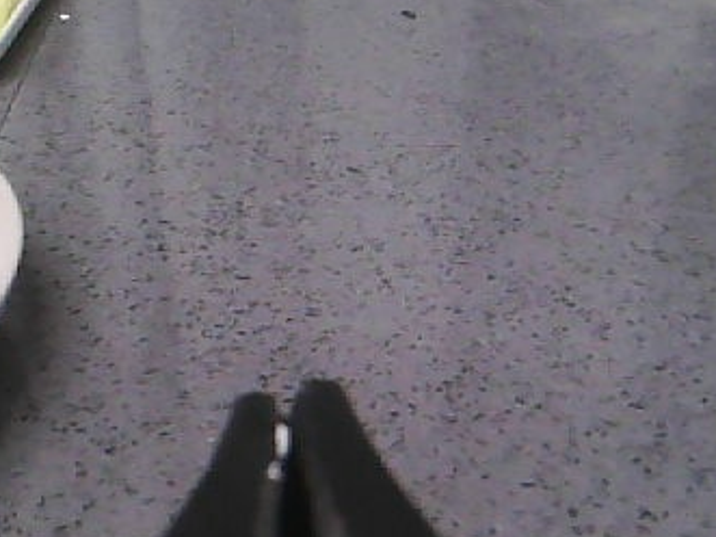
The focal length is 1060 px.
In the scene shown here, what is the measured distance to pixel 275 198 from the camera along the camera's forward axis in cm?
33.7

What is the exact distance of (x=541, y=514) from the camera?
0.226 meters

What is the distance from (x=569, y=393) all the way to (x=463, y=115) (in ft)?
0.551

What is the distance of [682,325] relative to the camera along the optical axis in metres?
0.291

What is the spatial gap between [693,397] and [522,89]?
19.5 centimetres

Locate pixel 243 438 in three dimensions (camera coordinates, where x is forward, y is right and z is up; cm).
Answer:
(10.1, -1.1, -1.6)

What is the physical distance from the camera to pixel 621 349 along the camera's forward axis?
280mm

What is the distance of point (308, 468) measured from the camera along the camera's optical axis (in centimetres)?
9.5

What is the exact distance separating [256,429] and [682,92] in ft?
1.231

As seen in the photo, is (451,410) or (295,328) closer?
(451,410)

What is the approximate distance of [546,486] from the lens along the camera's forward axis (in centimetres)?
23.4

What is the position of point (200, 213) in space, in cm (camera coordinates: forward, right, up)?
(32.4, -4.8, 1.7)

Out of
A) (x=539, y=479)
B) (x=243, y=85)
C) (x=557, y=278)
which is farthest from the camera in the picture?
(x=243, y=85)

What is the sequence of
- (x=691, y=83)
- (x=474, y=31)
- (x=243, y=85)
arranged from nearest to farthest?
(x=243, y=85), (x=691, y=83), (x=474, y=31)

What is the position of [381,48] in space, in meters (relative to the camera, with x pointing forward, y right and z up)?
(0.465, 0.011, 0.097)

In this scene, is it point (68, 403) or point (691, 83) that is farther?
point (691, 83)

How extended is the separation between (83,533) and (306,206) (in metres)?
0.146

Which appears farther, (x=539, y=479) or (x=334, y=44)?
(x=334, y=44)

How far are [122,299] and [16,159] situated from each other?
96 mm

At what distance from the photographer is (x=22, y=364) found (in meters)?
0.255

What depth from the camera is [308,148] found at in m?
0.371

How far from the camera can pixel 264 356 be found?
10.44 inches

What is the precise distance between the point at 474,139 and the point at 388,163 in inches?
1.55
